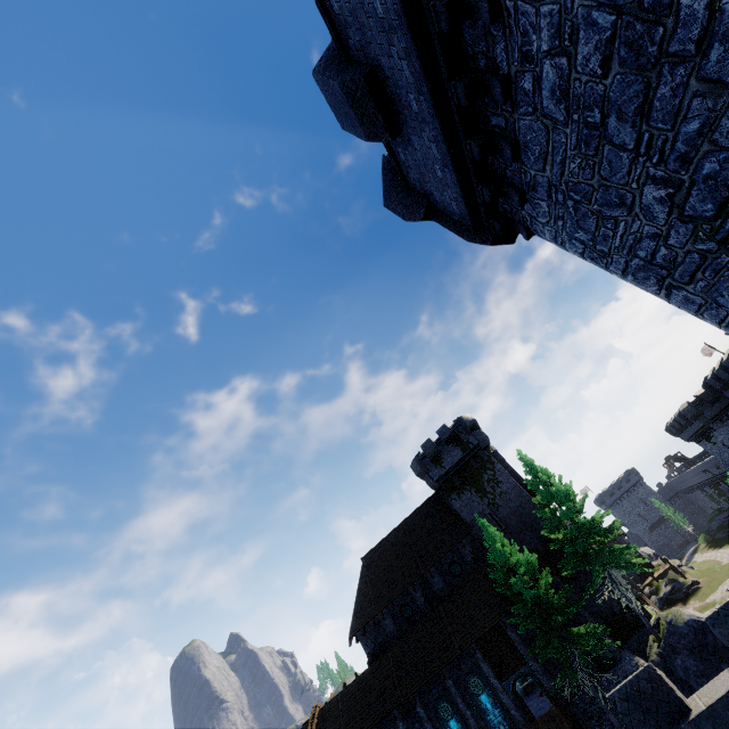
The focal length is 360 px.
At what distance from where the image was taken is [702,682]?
20.0 m

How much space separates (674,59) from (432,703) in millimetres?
36983

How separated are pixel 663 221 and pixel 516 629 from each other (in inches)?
1234

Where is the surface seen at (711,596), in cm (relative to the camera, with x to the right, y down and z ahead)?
(4401, 2941, 4625)

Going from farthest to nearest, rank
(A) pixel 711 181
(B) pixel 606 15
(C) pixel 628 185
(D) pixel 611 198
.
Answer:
(D) pixel 611 198 → (C) pixel 628 185 → (A) pixel 711 181 → (B) pixel 606 15

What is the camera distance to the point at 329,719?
30719 mm

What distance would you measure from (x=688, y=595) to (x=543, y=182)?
225ft

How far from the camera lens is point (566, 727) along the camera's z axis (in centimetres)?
2125

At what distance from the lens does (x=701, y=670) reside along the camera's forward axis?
795 inches

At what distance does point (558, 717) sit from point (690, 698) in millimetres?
18791

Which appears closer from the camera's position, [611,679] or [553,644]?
[553,644]

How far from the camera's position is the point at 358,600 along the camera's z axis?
36125mm

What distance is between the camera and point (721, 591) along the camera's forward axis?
45188mm

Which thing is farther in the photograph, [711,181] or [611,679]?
[611,679]

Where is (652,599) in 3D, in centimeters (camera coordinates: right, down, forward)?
(3980, 3255, 5044)

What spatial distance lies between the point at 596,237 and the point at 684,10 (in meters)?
3.29

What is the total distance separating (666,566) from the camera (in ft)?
176

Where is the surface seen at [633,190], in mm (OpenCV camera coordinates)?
(3502, -2258, 4738)

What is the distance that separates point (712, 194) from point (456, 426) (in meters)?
34.2

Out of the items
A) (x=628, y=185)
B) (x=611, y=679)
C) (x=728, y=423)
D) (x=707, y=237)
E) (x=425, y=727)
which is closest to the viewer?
(x=707, y=237)

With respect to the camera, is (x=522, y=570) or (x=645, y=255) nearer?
(x=645, y=255)

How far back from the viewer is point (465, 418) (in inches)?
1435

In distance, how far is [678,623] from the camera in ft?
70.3
